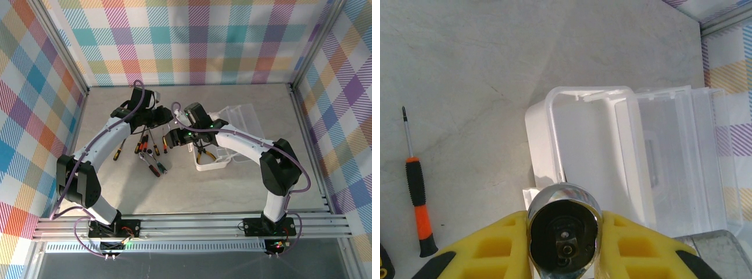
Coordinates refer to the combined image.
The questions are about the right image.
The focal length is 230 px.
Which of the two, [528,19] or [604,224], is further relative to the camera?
[528,19]

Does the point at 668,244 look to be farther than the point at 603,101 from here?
No

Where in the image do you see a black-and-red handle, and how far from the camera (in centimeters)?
(416,189), 21.5 centimeters

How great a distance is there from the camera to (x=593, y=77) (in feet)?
1.24

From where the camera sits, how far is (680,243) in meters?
0.07

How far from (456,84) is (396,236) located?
0.16m

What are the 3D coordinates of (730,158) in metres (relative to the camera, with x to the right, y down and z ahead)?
(0.479, 0.052, 0.644)

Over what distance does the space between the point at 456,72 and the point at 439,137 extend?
0.249 feet

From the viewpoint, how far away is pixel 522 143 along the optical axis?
0.962 ft

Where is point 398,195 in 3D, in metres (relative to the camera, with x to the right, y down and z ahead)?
(-0.156, 0.053, 0.215)

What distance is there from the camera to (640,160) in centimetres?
31.2

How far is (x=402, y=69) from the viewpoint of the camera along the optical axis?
0.734ft

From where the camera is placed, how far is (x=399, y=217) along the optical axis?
214mm

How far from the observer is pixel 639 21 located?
0.47 m

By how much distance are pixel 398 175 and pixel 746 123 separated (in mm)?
775

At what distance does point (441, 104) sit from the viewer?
0.24 m

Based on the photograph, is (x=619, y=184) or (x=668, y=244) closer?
(x=668, y=244)

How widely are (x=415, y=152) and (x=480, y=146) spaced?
0.211 ft
